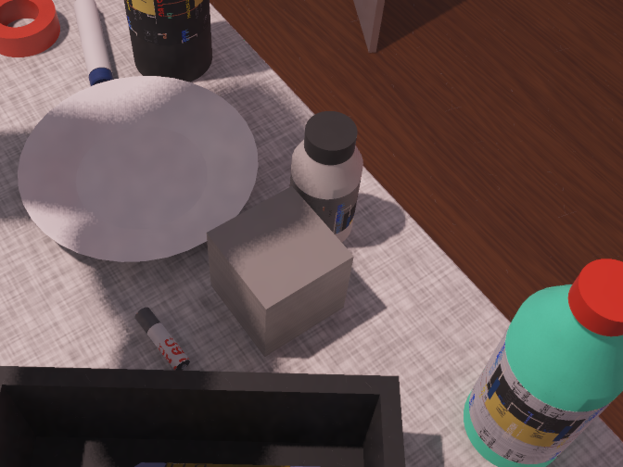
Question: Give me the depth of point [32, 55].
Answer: 59.5 centimetres

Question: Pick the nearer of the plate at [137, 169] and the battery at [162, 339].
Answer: the battery

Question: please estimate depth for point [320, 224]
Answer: 45.1 centimetres

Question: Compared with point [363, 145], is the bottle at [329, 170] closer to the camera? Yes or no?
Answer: yes

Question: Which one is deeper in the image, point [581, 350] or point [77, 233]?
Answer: point [77, 233]

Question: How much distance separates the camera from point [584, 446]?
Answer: 45.0 centimetres

